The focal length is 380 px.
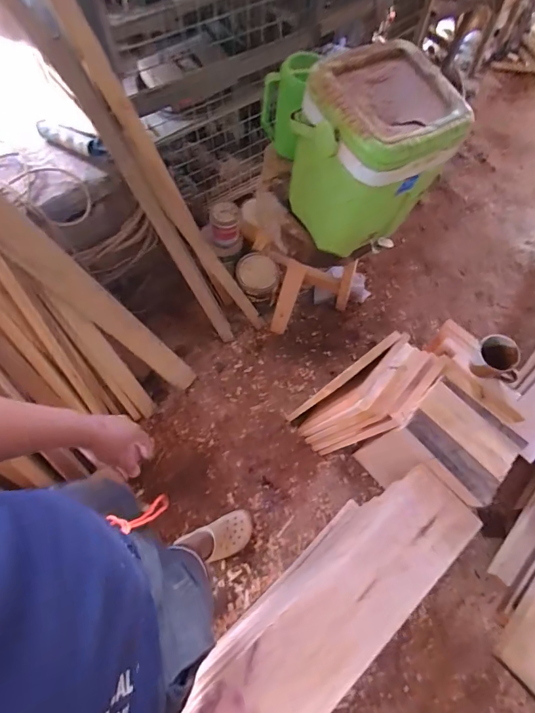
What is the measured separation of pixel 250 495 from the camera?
128.0 centimetres

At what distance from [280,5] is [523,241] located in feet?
4.676

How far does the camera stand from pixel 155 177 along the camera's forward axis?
3.701ft

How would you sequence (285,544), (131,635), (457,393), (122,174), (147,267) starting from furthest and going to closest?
(147,267) → (285,544) → (122,174) → (457,393) → (131,635)

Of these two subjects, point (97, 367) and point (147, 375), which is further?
point (147, 375)

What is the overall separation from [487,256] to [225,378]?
4.407ft

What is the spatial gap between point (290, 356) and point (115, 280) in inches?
27.56

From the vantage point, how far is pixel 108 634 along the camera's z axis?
0.287 metres

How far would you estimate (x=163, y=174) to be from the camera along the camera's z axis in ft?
3.695

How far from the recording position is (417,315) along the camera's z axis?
1550mm

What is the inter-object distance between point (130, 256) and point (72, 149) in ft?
1.091

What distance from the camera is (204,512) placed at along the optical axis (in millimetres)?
1253

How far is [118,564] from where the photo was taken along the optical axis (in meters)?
0.344

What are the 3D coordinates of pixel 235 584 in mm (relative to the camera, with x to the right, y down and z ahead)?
(-100, 721, 1193)

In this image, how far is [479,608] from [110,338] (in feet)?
4.744

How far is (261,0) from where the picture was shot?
3.787 feet

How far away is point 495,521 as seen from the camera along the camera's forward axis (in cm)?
131.2

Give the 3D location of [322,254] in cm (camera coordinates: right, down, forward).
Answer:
(15.2, -28.2, 104.8)

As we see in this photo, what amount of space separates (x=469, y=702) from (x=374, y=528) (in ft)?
2.826

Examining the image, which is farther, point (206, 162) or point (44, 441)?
point (206, 162)

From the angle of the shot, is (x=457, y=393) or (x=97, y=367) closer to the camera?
(x=457, y=393)

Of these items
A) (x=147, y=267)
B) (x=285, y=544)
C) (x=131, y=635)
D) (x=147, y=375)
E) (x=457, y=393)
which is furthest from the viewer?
(x=147, y=267)

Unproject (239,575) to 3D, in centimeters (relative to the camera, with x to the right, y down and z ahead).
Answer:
(-8.9, 69.7, 120.3)
